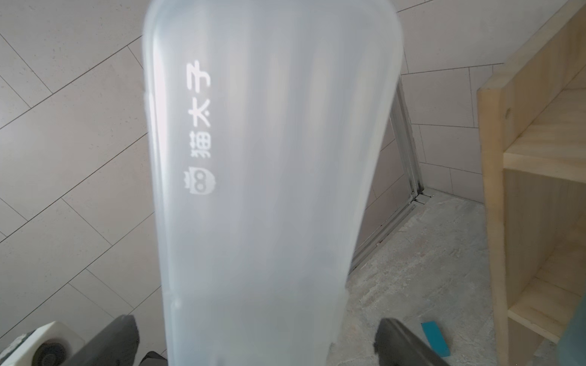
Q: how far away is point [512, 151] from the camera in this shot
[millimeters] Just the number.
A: 218
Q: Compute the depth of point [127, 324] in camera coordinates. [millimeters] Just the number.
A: 77
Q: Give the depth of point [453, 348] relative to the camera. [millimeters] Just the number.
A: 516
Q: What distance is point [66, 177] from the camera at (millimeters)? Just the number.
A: 379
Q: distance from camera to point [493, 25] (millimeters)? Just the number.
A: 442
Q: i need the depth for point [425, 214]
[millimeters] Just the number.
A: 753
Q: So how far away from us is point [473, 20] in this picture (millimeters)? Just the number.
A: 453
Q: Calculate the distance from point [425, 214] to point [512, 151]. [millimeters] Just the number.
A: 578
